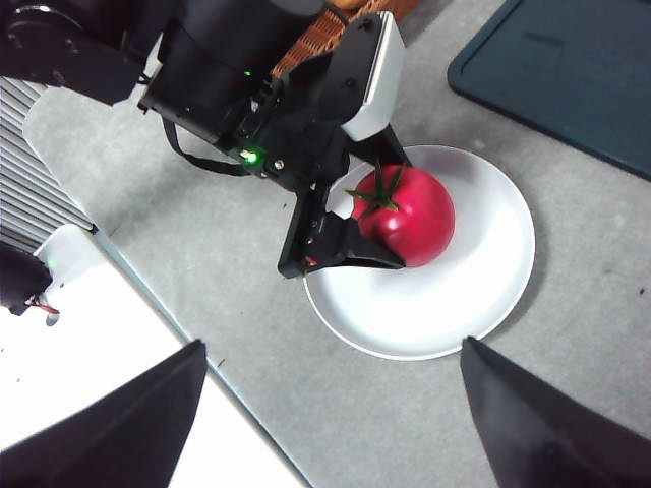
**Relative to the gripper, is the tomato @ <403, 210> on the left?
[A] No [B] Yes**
A

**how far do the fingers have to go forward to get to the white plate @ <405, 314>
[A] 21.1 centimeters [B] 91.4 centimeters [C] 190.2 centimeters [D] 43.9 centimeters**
A

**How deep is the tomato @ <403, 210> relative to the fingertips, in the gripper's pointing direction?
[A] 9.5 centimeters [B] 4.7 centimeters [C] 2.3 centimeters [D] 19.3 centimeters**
D

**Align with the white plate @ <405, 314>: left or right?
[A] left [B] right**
B

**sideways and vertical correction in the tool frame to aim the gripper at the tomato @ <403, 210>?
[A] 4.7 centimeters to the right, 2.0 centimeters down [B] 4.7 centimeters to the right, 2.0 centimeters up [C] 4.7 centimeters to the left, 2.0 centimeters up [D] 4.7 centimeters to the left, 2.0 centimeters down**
A

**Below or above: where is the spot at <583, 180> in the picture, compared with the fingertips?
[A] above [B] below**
A

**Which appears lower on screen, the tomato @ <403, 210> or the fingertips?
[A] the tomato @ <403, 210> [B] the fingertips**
B

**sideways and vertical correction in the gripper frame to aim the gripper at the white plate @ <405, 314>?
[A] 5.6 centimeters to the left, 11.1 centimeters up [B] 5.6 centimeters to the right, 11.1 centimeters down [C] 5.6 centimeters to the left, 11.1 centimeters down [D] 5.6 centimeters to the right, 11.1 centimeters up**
B

